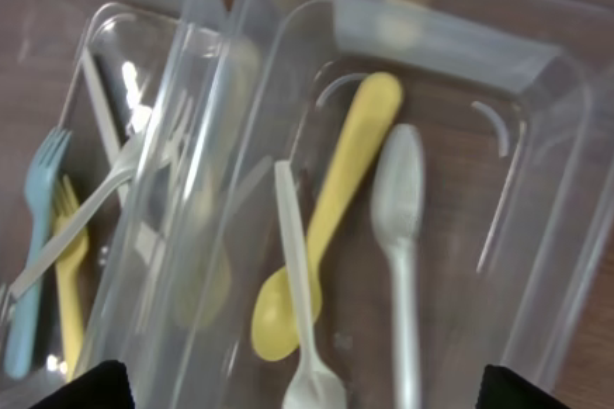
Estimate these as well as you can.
gap between jaw tips and the yellow fork? -> around 0.230 m
Work out how far left or right the white spoon @ (x=396, y=203) is from the claw. -> 0.046 m to the right
In the approach direction, what's the distance between the fingertips and the white spoon @ (x=396, y=203)? -> around 0.142 m
